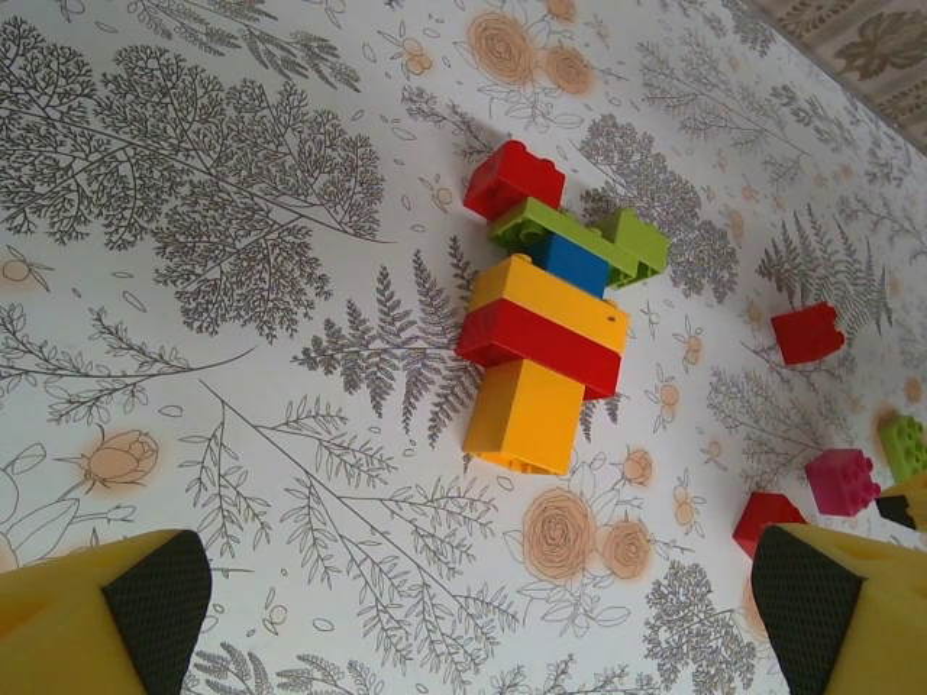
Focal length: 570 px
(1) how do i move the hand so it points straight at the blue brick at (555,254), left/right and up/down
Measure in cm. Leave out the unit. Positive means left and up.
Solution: (-3.4, 0.4)
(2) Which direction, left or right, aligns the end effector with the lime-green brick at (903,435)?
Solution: right
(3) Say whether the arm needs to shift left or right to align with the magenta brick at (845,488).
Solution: right
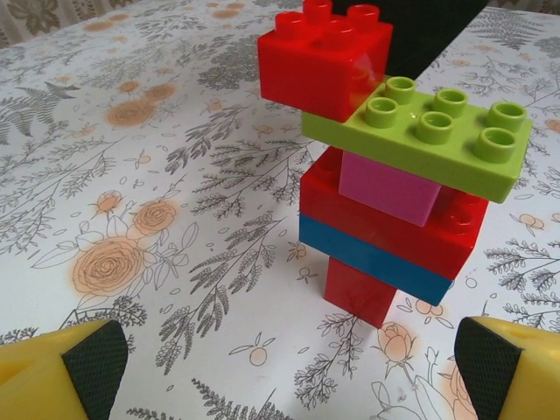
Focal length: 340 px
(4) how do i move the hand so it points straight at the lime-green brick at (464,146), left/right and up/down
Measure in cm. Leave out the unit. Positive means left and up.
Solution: (-4.7, 4.7)
